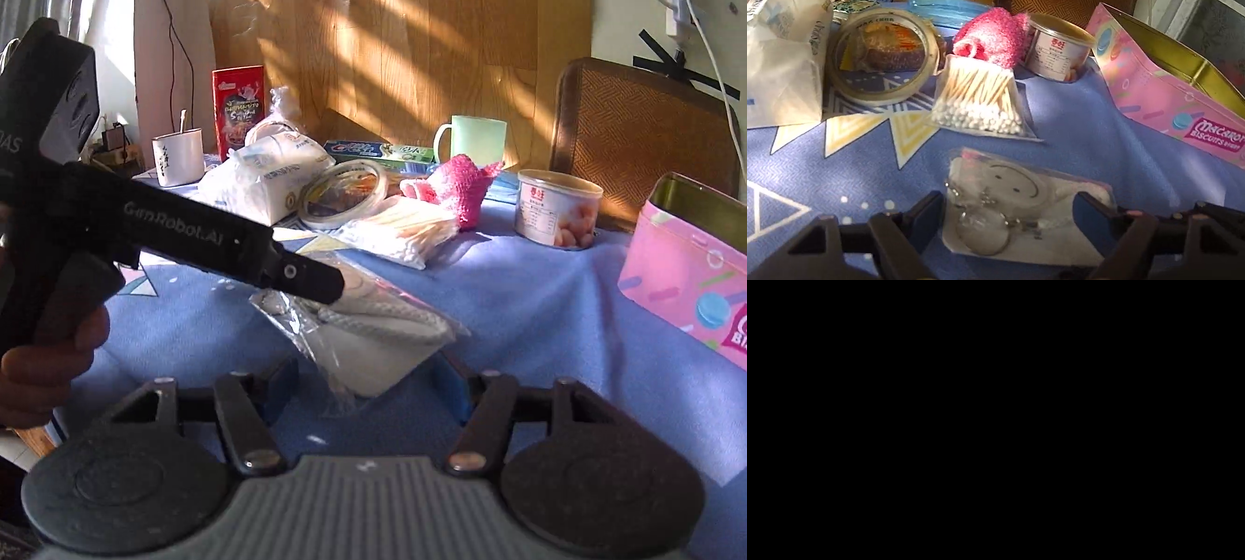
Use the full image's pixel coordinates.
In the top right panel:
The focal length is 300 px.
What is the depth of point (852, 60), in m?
0.212
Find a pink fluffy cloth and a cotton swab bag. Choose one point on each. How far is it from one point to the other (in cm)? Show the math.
Pink fluffy cloth: at (992, 39), depth ≈ 25.8 cm
Cotton swab bag: at (981, 101), depth ≈ 22.0 cm
Offset across the image ≈ 6.0 cm
Depth offset = 25.8 − 22.0 = 3.8 cm
Total distance = √(offset across the image² + depth offset²) = √(6.0² + 3.8²) = 7.1 cm
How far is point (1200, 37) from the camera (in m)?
0.661
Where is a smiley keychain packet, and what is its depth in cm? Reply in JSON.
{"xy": [1023, 206], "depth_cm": 16.0}
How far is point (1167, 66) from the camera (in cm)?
60.3
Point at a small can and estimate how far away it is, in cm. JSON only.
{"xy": [1057, 49], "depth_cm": 31.5}
